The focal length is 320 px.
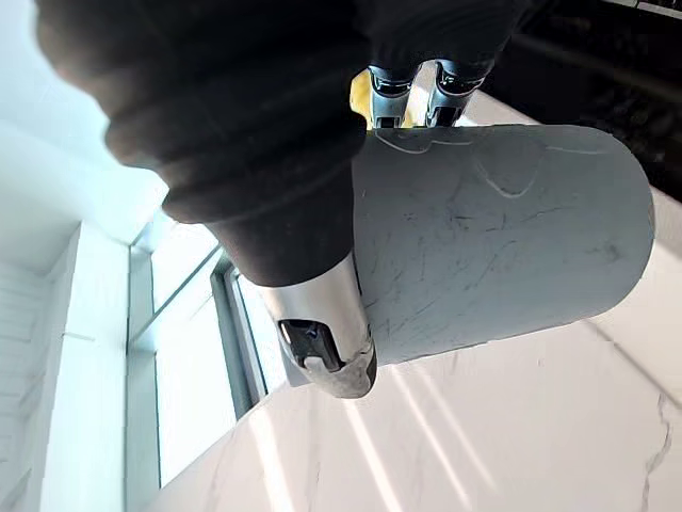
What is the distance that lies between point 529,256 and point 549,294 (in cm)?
2.1

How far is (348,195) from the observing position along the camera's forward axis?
0.073m

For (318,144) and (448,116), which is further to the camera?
(448,116)

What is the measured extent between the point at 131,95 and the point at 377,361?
9.2 cm

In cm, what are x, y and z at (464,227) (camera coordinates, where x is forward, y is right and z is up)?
(9.3, 3.8, 1.2)

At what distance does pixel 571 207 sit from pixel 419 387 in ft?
1.984

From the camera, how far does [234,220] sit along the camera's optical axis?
2.46 inches

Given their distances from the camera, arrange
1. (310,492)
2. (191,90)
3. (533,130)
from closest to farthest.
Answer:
(191,90) < (533,130) < (310,492)

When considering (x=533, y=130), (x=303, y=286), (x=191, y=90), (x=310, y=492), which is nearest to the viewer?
(x=191, y=90)

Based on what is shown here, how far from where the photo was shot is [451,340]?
110mm

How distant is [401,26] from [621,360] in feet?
1.874

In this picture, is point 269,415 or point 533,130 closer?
point 533,130

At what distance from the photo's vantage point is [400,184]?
0.093m

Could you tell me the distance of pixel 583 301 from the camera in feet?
0.387

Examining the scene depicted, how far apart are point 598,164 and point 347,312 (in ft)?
0.322

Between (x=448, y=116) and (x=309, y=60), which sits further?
(x=448, y=116)

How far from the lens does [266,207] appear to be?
0.061m

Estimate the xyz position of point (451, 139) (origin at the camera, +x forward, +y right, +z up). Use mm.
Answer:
(101, 37, 40)

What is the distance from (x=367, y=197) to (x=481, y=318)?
56mm

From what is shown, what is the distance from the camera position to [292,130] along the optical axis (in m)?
0.057

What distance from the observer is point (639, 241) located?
4.52 inches

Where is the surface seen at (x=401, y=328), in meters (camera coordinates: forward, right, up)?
(0.102, 0.021, -0.019)

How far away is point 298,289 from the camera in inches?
3.03
